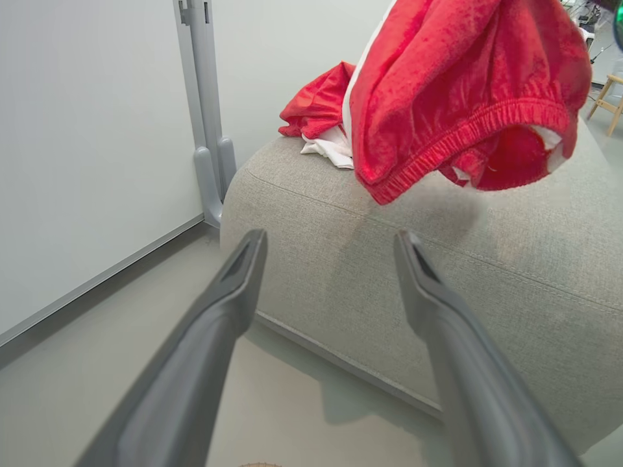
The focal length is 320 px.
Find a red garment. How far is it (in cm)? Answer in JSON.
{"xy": [474, 72], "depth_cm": 18.9}
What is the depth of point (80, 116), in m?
0.454
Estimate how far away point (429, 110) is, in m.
0.198
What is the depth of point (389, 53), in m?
0.196
